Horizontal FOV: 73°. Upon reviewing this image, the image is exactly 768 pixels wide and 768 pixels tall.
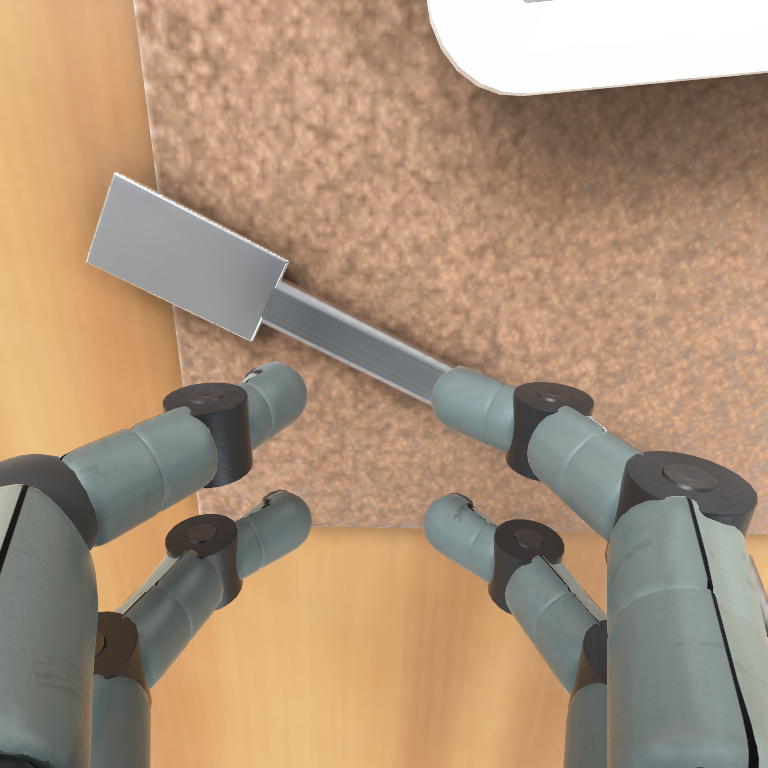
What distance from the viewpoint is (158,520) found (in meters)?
0.200

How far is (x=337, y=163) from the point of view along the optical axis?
5.80 inches

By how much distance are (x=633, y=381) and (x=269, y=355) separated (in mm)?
121

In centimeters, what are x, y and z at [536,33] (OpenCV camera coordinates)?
(3.0, -7.0, 10.4)

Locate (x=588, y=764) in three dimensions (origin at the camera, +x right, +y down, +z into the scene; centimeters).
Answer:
(3.0, 5.6, 7.7)

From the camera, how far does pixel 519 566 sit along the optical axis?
0.380ft

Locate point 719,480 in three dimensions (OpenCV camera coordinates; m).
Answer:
(0.050, 0.014, 0.077)

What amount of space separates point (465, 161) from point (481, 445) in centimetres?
9.2

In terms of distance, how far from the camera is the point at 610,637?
2.37 inches

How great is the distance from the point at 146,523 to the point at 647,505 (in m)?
0.185

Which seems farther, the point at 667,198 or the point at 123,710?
the point at 667,198

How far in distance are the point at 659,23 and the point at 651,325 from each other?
8.8 centimetres

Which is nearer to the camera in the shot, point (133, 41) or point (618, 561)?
point (618, 561)

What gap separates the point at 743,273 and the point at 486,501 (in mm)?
110

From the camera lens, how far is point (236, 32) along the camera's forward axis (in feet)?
0.444

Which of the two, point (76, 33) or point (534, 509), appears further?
point (534, 509)

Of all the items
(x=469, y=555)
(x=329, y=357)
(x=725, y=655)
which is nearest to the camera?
(x=725, y=655)

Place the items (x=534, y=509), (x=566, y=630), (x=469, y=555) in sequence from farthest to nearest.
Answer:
1. (x=534, y=509)
2. (x=469, y=555)
3. (x=566, y=630)

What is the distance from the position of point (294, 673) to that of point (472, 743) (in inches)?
3.74

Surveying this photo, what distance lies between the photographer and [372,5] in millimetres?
133

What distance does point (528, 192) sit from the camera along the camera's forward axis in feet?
0.494

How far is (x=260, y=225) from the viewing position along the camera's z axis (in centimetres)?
15.4

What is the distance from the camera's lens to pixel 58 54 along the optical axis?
0.142m
